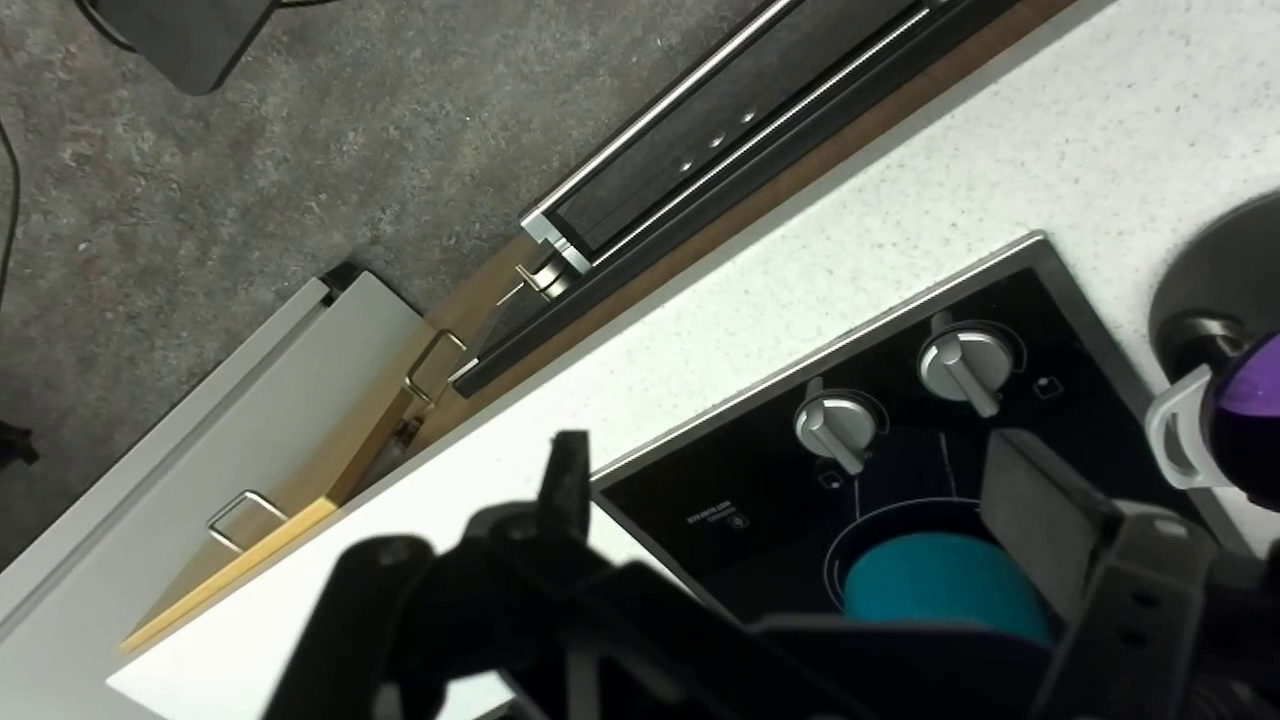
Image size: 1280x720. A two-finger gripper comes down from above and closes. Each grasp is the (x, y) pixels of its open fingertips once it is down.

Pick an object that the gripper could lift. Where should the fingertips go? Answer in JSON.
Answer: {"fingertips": [[786, 379], [888, 469]]}

